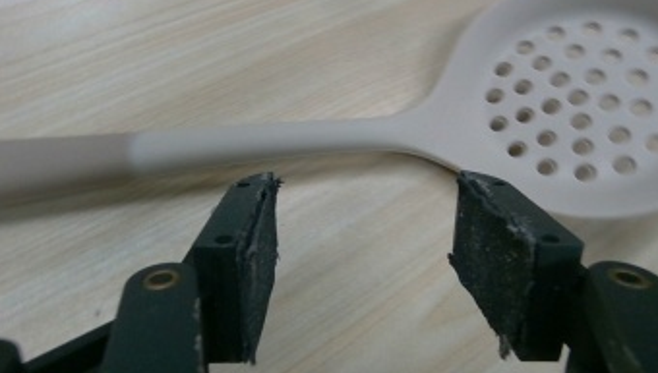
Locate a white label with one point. White label not found.
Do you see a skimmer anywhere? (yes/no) Yes.
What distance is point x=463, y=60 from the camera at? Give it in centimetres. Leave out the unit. 19.3
